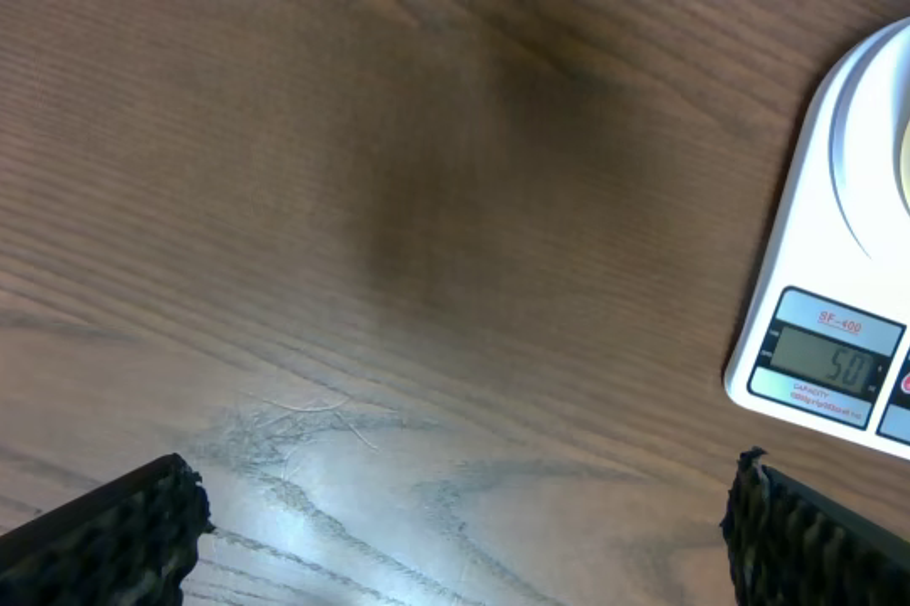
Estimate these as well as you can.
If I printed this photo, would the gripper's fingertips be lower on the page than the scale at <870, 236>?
yes
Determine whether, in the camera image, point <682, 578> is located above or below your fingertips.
below
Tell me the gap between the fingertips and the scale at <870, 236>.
25.6 cm
